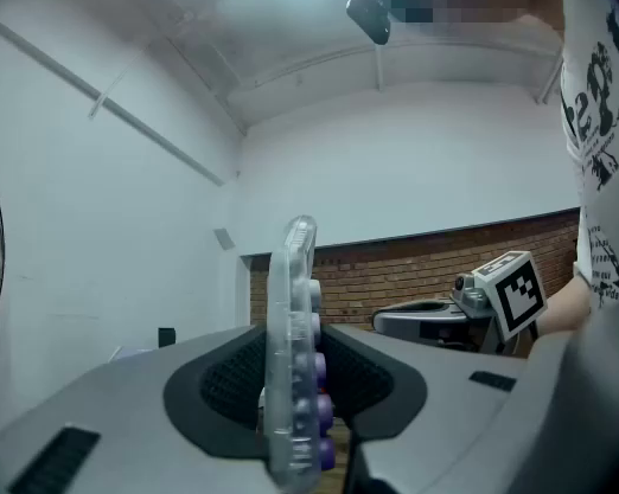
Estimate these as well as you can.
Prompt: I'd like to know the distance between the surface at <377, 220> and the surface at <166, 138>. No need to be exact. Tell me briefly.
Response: About 1.9 m, straight-line.

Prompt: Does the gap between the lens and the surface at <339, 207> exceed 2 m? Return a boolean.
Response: False

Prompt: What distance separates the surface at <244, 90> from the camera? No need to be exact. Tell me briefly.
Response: The depth is 1.7 m.

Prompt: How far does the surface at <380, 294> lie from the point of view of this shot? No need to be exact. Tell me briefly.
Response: Approximately 1.5 m.

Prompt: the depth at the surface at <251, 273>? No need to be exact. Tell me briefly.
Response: Around 1.9 m.

